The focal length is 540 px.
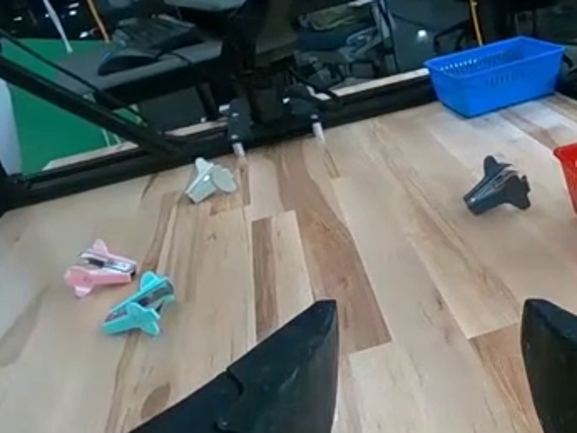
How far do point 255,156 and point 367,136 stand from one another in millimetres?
147

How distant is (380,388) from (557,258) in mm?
165

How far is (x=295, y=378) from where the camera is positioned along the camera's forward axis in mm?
74

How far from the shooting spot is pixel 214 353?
385 mm

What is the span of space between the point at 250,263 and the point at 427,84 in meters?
0.430

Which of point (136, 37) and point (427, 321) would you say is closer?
point (427, 321)

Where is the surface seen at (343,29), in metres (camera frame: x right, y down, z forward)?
(0.349, -1.159, 3.383)

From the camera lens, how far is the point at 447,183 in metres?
0.515

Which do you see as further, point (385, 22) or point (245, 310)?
point (385, 22)

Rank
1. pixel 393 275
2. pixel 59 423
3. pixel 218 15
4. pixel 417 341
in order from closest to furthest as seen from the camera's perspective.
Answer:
pixel 417 341 → pixel 59 423 → pixel 393 275 → pixel 218 15

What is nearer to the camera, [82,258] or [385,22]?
[82,258]

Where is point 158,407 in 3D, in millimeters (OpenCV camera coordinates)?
(-79, 119, 354)

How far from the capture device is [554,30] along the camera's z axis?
3.859 m

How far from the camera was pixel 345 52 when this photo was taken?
337.4 cm

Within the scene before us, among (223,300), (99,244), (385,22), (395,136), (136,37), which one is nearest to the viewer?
(223,300)

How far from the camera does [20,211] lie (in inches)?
29.67

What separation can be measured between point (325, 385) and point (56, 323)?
43.7cm

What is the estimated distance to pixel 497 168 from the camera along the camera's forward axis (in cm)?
44.7

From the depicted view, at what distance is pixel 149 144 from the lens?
0.757m

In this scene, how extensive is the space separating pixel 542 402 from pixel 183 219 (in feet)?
1.749

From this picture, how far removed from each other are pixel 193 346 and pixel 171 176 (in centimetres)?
37.4

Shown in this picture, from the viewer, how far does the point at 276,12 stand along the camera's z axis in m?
0.648

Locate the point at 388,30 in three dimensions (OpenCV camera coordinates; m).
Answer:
(0.637, -1.173, 3.406)
